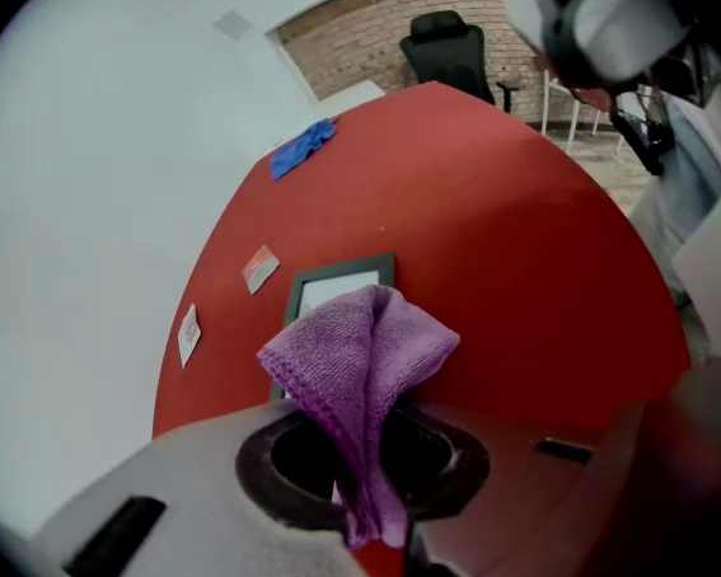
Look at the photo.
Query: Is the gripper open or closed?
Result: The gripper is closed on something it is holding.
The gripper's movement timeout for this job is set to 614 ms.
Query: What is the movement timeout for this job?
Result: The movement timeout is 614 ms.
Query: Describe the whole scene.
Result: A gripper holds a purple cloth over a red tabletop, with a dark-framed item beneath it. A blue cloth and two small packets or cards also lie on the table. In the background there is a black office chair in front of a brick wall.
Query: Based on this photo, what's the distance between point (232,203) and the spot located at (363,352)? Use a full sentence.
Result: Point (232,203) and the spot located at (363,352) sit about 26.8 in from each other.
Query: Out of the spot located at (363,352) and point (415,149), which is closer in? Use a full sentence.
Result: Comparing the spot located at (363,352) with point (415,149), the nearer to the camera is the spot located at (363,352).
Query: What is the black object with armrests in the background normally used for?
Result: Sitting on
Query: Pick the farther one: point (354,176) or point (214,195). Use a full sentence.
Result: Comparing how far point (354,176) and point (214,195) are from the camera, the farther is point (214,195).
